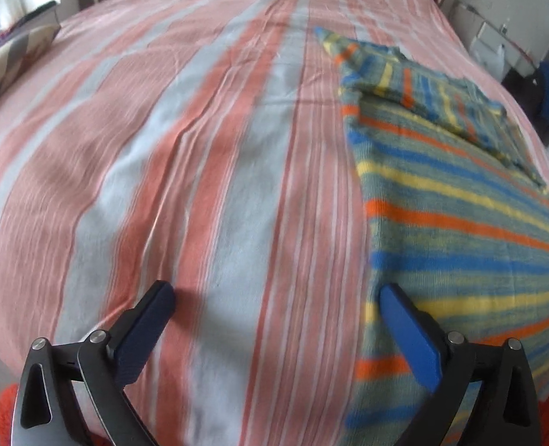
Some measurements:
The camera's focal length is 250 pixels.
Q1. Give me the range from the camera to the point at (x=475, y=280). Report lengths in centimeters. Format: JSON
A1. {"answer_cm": 11.1}

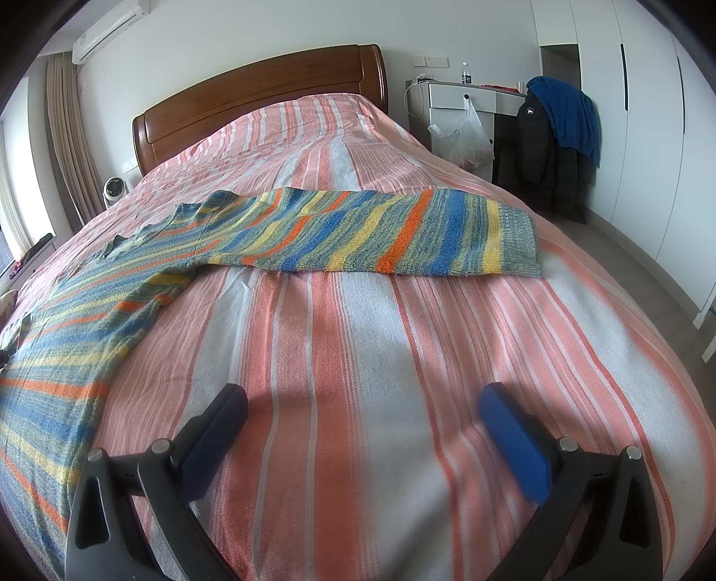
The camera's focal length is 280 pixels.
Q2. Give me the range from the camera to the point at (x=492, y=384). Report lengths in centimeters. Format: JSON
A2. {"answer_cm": 8.6}

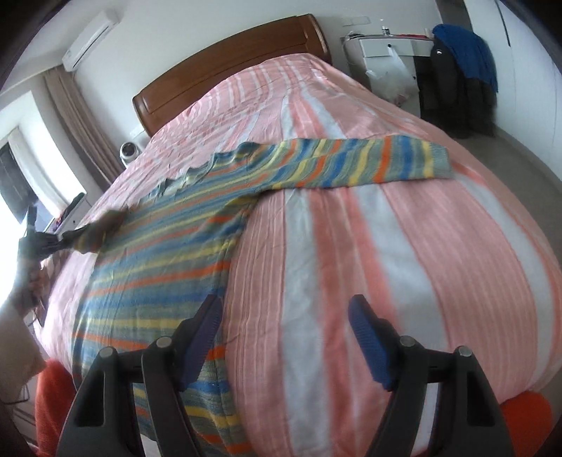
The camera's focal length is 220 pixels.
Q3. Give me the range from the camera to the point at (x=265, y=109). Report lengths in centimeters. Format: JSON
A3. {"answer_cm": 68.3}

